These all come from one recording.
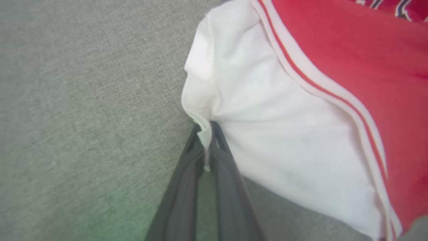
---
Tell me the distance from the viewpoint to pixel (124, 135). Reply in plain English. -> The depth is 94 mm.
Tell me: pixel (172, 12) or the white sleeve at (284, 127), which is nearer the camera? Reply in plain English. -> The white sleeve at (284, 127), I think.
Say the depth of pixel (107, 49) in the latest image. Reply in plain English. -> Looks like 108 mm.
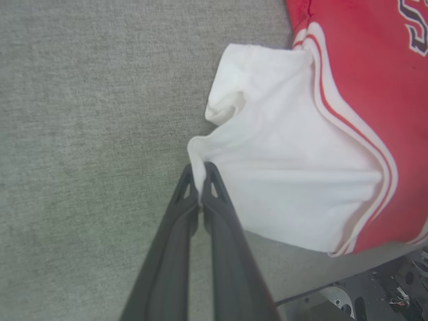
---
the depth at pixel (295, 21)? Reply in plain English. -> The camera is 131 mm from pixel (295, 21).
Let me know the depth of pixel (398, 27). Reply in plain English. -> Somewhere near 150 mm.
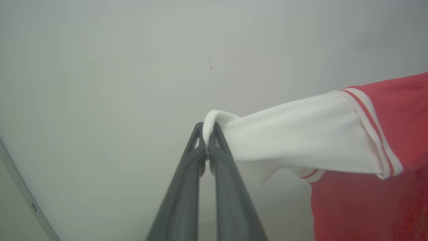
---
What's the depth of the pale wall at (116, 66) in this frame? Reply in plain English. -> It's roughly 572 mm from the lens.
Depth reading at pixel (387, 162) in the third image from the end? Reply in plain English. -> I'd estimate 90 mm.
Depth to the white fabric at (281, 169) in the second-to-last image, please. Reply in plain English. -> Roughly 128 mm.
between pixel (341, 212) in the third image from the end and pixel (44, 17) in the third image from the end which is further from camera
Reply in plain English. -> My answer is pixel (44, 17) in the third image from the end.
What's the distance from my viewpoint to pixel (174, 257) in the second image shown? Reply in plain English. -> Close to 62 mm.
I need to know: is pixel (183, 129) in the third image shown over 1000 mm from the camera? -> nope
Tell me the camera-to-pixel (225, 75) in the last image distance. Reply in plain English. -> Depth: 613 mm.
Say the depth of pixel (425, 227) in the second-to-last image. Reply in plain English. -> Depth: 164 mm.
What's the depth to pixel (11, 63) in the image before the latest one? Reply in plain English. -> It's 102 mm away.
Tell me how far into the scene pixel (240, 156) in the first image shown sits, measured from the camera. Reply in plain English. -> Roughly 93 mm from the viewpoint.
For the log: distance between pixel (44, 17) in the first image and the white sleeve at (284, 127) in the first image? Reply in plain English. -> Straight line: 192 mm.
